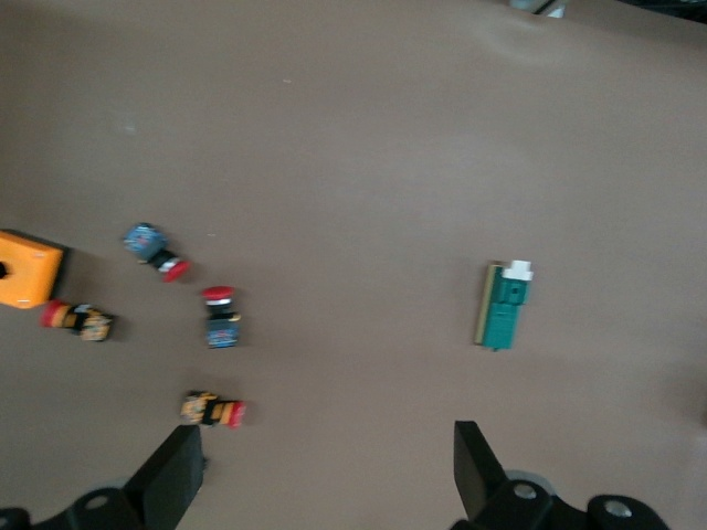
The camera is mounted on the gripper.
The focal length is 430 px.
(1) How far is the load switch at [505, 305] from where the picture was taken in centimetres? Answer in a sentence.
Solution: The load switch at [505, 305] is at a depth of 60.7 cm.
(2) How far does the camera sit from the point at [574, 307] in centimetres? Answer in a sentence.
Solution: Measured from the camera, the point at [574, 307] is 65.9 cm away.
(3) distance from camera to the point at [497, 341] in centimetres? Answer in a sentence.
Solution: The z-distance from the camera to the point at [497, 341] is 61.6 cm.
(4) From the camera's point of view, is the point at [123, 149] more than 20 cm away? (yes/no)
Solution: Yes
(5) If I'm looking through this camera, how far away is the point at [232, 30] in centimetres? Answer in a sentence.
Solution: The point at [232, 30] is at a depth of 53.7 cm.
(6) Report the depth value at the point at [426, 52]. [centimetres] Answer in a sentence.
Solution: From where the picture was taken, the point at [426, 52] is about 57.4 cm away.
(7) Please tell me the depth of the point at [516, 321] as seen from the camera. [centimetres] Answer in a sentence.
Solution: From the lens, the point at [516, 321] is about 61.7 cm away.
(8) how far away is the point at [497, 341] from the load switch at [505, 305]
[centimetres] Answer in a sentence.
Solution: In the real scene, the load switch at [505, 305] and the point at [497, 341] are separated by 5.5 cm, point to point.
